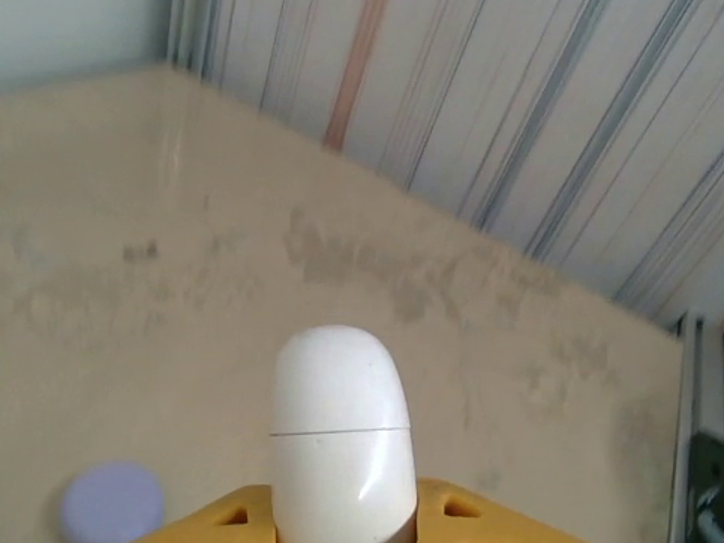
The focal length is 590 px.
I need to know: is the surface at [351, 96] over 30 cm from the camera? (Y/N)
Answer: Y
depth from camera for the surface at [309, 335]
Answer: 8.9 cm
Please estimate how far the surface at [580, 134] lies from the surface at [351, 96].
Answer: 28.1 cm
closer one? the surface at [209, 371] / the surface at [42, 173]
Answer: the surface at [209, 371]
